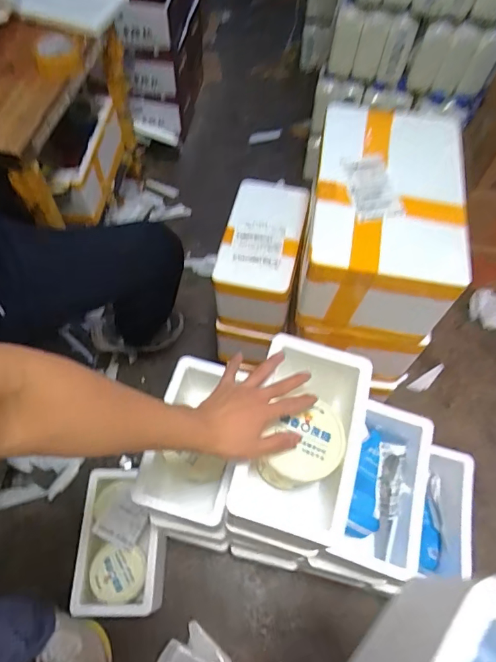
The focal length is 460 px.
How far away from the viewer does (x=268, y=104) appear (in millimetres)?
1729

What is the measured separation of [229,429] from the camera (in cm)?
51.8

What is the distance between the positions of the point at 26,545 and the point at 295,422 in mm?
848

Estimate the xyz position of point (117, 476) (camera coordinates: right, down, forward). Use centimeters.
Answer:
(-29.4, 32.7, 104.2)

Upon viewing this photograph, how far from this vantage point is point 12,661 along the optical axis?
823 mm

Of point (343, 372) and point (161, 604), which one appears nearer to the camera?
point (343, 372)

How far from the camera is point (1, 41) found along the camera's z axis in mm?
1017

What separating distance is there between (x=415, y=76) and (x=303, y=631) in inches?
56.61

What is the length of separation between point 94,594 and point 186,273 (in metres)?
0.91

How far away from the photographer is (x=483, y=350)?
1.37m

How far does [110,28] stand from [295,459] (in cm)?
119.1

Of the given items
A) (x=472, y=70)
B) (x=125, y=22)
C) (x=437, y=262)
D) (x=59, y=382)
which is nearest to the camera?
(x=59, y=382)

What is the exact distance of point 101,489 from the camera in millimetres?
1022

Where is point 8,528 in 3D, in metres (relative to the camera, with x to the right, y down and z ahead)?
(-0.575, 0.474, 1.111)

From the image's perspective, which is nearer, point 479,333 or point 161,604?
point 161,604

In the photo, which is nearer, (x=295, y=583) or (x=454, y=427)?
(x=295, y=583)

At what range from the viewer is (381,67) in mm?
1297

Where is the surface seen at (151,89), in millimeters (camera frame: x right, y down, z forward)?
(-326, -818, 1567)

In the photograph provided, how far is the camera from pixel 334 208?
2.350ft

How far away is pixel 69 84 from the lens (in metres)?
1.01

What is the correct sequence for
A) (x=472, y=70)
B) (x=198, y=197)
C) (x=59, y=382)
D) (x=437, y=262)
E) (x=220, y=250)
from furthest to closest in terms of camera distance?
1. (x=198, y=197)
2. (x=472, y=70)
3. (x=220, y=250)
4. (x=437, y=262)
5. (x=59, y=382)

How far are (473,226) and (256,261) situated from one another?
710mm
